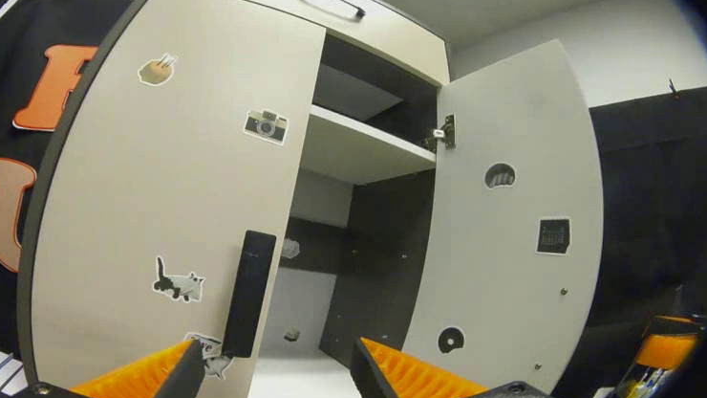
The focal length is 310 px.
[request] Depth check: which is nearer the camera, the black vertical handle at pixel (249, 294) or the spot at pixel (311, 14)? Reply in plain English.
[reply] the black vertical handle at pixel (249, 294)
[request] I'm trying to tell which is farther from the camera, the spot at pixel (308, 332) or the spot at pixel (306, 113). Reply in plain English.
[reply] Probably the spot at pixel (308, 332).
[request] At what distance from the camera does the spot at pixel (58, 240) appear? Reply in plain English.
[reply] Roughly 178 mm.
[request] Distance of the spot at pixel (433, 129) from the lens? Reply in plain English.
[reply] That's 503 mm.
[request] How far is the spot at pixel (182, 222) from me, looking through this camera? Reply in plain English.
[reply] About 252 mm from the camera.
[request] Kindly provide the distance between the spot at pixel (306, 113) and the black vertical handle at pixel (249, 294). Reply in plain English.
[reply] Best guess: 232 mm.
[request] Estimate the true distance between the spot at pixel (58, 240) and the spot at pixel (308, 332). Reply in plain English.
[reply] Estimated: 595 mm.
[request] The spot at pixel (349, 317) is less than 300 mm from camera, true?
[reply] No.
